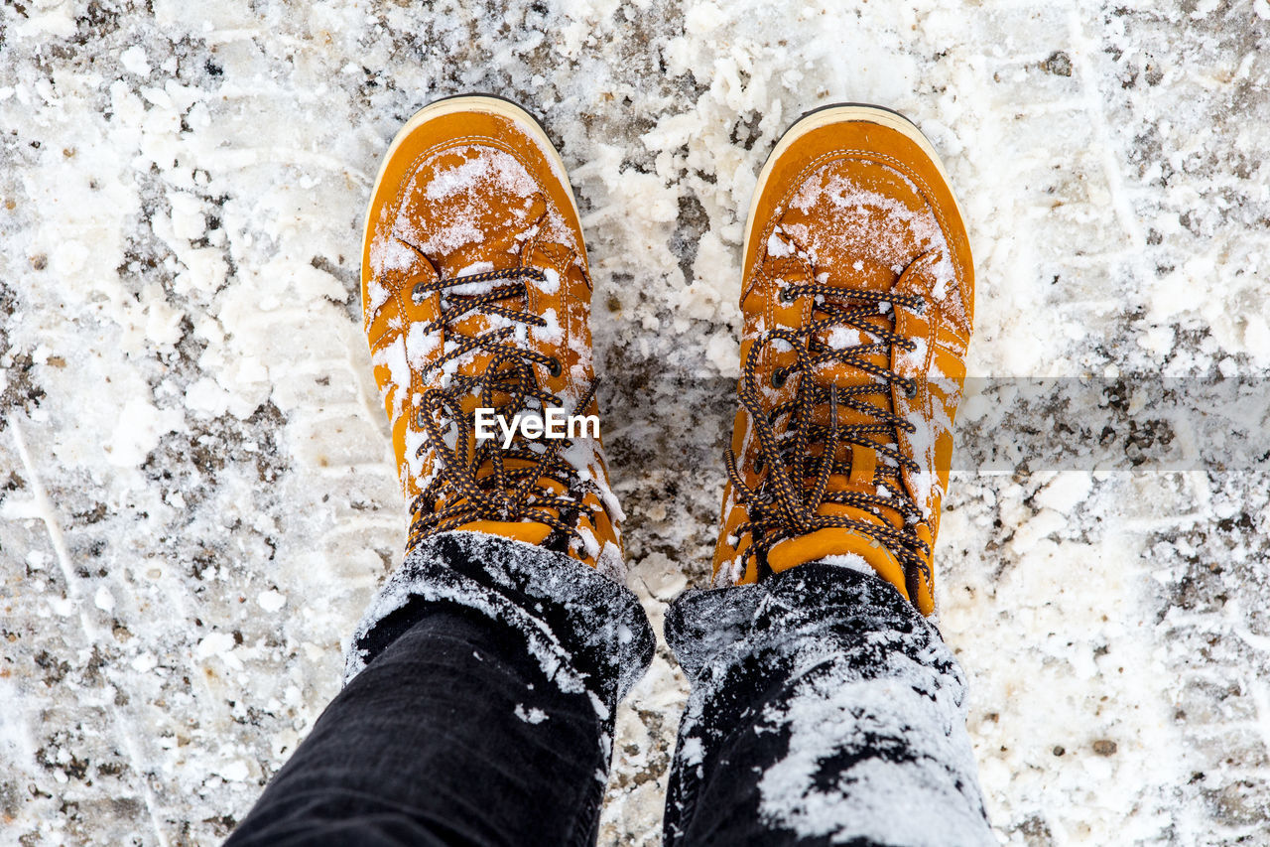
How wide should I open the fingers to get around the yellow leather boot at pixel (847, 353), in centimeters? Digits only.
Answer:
11.6
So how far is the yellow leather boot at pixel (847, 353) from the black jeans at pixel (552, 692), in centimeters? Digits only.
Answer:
22.8
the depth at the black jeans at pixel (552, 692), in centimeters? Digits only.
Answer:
33.2
